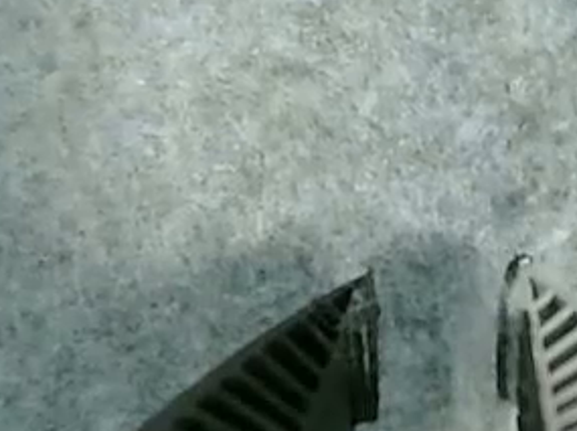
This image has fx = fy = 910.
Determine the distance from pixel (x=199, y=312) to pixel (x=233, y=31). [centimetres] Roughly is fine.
approx. 4 cm
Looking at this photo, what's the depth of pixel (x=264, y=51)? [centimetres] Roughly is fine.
approx. 14 cm
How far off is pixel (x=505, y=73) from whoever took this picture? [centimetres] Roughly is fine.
approx. 13 cm
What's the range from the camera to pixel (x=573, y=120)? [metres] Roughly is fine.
approx. 0.13 m
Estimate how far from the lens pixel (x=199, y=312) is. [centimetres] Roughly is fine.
approx. 15 cm
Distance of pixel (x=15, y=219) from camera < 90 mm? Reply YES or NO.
NO
